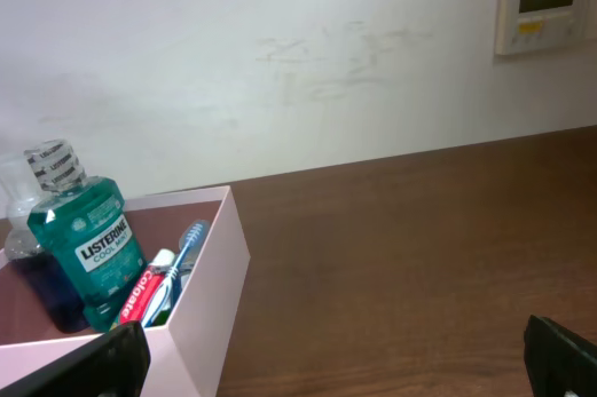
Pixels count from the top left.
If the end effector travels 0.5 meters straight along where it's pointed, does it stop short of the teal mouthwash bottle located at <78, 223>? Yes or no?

no

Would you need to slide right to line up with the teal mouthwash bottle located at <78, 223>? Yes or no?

no

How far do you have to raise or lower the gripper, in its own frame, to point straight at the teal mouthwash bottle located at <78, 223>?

down by 0.067 meters

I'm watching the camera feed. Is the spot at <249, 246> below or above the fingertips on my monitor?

above

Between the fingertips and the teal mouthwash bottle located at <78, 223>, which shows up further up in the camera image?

the teal mouthwash bottle located at <78, 223>

